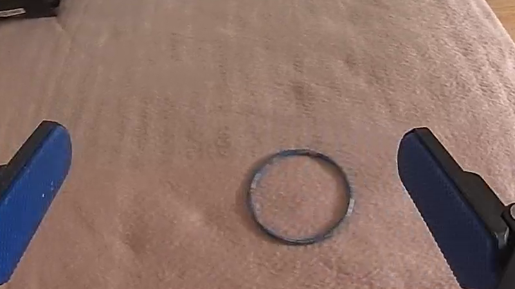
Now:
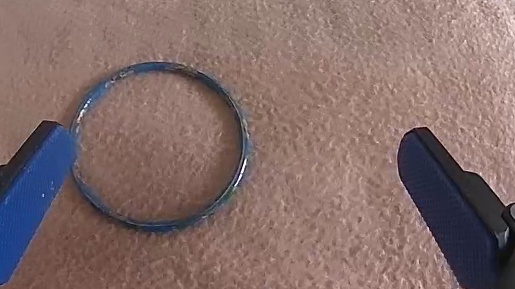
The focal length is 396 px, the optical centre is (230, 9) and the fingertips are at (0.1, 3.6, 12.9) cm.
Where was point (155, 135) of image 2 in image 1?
[300, 193]
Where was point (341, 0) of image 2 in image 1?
[394, 96]
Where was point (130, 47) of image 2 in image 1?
[272, 142]
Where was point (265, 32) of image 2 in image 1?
[352, 123]
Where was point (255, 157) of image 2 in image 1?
[356, 196]
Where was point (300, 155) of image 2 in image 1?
[380, 192]
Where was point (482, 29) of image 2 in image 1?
[481, 103]
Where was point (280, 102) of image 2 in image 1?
[366, 165]
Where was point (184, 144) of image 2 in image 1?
[317, 195]
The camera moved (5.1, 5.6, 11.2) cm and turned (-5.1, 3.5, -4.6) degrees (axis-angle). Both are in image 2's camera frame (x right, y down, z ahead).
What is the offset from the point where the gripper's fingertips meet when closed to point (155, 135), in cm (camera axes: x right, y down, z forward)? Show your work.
In image 1: (300, 193)
Lens distortion: too large to triangulate
Depth by eye ≈ 14.4 cm
Right of the camera ≈ -2.9 cm
Down from the camera ≈ 4.8 cm
From the fingertips = (right, down, depth) - fingertips = (-2.9, 4.8, 14.4) - (0.1, 3.6, 12.9) = (-3.0, 1.2, 1.5) cm
Between the fingers? maybe
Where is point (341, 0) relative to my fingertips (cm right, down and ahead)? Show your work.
In image 1: (394, 96)
Lens distortion: too large to triangulate
Depth by eye ≈ 18.9 cm
Right of the camera = (x - centre x) · depth / focal length = (341 - 230) · 18.9 / 396 = 5.3 cm
Down from the camera = (y - centre y) · depth / focal length = (0 - 9) · 18.9 / 396 = -0.4 cm
From the fingertips = (right, down, depth) - fingertips = (5.3, -0.4, 18.9) - (0.1, 3.6, 12.9) = (5.2, -4.0, 6.0) cm
Between the fingers? no
